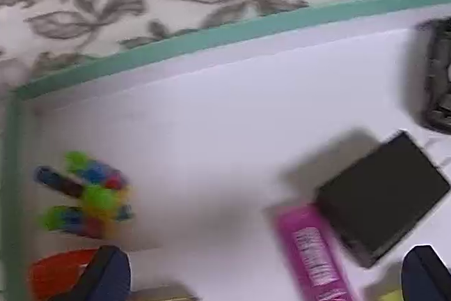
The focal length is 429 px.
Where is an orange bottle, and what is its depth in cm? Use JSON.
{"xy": [58, 271], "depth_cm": 18.1}
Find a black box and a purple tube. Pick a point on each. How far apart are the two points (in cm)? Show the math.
Black box: pixel (383, 207), depth: about 17.4 cm
Purple tube: pixel (323, 287), depth: about 17.9 cm
Gap in the image plane: about 4.4 cm
Depth gap = 17.9 - 17.4 = 0.5 cm
Distance = sqrt(gap in the image plane^2 + depth gap^2) = sqrt(4.4^2 + 0.5^2) = 4.4 cm
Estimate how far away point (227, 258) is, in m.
0.20
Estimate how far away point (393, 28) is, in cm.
23.9
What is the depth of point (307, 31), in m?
0.23
